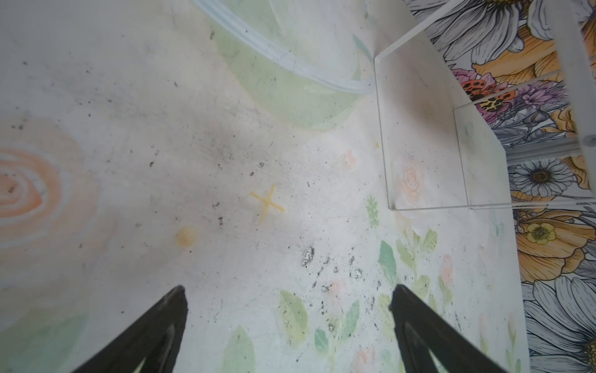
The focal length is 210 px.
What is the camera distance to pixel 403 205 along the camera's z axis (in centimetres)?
28.7

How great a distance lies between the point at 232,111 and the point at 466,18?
0.530m

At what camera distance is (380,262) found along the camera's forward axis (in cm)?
24.1

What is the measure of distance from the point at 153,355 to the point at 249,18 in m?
0.226

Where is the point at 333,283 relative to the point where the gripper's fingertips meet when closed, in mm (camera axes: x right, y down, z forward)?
(41, 41, 104)

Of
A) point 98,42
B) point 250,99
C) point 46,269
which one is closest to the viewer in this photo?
point 46,269

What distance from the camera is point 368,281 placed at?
0.225 meters

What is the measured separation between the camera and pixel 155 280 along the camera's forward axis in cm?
12.3

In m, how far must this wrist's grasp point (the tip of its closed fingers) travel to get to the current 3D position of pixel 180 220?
0.085

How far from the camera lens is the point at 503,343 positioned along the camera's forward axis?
0.425 meters

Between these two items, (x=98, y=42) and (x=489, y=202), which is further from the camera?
(x=489, y=202)

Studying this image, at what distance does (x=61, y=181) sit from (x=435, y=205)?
428 millimetres

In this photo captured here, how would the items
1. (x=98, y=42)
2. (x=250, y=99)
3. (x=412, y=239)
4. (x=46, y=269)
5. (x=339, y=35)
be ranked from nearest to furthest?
(x=46, y=269) < (x=98, y=42) < (x=250, y=99) < (x=339, y=35) < (x=412, y=239)

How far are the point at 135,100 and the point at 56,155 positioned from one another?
0.156 feet

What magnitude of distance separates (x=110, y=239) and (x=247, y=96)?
0.425 ft

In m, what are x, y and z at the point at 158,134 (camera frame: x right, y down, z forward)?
(-0.085, -0.027, 0.135)

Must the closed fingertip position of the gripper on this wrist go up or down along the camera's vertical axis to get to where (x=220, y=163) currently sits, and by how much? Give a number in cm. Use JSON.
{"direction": "up", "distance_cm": 6.2}

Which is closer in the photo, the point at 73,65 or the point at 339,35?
the point at 73,65

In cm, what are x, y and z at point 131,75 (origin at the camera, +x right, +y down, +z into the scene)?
(-10.0, -6.0, 13.1)

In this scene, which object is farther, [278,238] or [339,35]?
[339,35]

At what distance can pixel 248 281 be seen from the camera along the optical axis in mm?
153

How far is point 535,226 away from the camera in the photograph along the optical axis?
639mm

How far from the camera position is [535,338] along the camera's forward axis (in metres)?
0.580

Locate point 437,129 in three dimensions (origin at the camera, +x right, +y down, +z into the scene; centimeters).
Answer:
(27.6, -8.7, 39.4)

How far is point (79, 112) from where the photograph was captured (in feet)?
0.377

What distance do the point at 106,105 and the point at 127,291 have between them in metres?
0.099

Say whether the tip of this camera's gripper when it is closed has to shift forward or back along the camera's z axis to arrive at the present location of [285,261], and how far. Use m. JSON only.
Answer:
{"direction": "forward", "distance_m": 0.078}
